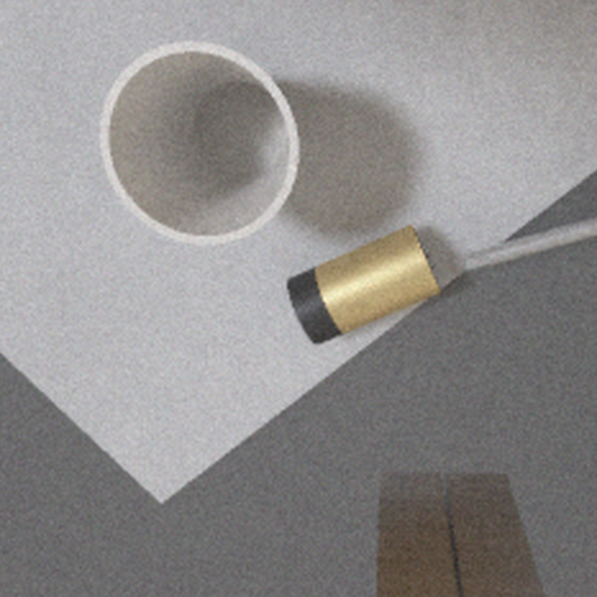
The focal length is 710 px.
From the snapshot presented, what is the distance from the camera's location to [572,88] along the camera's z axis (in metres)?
0.30

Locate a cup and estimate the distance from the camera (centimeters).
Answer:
(198,142), 31.8 centimeters

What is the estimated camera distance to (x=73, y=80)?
1.051ft

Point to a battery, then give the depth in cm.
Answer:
(362, 285), 30.1 cm

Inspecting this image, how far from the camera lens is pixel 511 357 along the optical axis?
1.116ft

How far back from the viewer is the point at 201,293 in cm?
34.4
